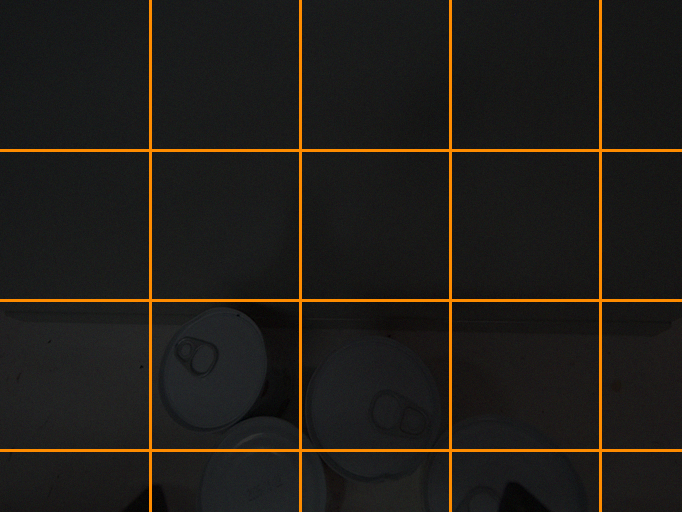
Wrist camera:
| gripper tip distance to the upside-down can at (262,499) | 121mm |
